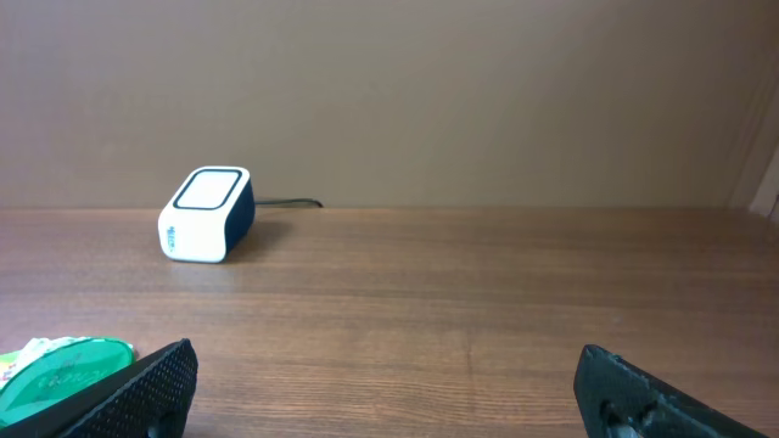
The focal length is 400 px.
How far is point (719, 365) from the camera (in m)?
0.332
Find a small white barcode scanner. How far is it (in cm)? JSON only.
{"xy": [207, 217], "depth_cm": 47.9}
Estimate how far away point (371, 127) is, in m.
0.588
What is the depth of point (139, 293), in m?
0.438
